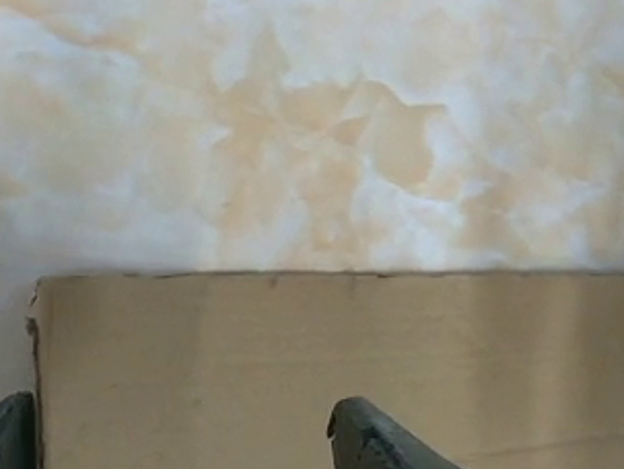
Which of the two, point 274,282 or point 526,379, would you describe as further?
point 526,379

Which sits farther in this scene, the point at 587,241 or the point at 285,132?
the point at 587,241

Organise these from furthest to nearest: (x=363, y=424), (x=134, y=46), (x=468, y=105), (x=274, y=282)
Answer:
(x=468, y=105)
(x=274, y=282)
(x=134, y=46)
(x=363, y=424)

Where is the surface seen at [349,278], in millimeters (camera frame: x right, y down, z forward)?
(10, 13, 238)

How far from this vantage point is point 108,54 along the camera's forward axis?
0.647ft

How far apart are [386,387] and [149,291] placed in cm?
8.3

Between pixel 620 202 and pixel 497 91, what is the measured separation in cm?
7.1

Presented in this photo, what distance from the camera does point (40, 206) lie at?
18.6cm

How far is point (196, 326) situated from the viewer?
0.209m

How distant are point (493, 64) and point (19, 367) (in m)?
0.177

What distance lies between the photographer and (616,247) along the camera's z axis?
0.309 metres

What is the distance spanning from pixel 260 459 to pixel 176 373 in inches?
1.45

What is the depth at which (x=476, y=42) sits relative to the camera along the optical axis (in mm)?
270

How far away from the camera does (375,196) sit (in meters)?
0.245

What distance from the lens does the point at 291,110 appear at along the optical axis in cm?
22.8

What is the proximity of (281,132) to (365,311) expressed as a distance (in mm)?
58

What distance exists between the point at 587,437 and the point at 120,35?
214 millimetres

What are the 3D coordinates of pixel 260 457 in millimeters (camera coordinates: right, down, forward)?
(-14, 62, 219)

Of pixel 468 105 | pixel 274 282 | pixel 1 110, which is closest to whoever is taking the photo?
pixel 1 110

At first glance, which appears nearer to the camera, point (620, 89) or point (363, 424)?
point (363, 424)

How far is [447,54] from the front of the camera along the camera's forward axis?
0.861 feet

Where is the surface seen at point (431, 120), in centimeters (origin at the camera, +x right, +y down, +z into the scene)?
(3.5, -3.4, 25.8)

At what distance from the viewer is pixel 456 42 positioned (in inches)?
10.40
